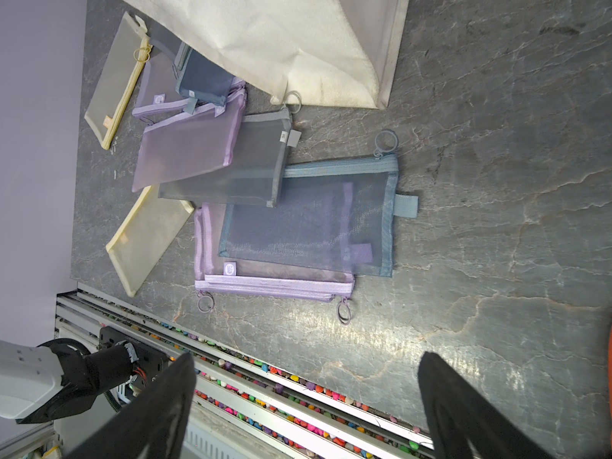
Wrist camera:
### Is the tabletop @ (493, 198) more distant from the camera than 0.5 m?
No.

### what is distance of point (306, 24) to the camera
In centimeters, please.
Around 19.7 cm.

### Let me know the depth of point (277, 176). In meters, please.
Around 0.310 m.

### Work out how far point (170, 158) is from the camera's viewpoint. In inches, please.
Around 15.1 in.

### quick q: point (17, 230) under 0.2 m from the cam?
No.

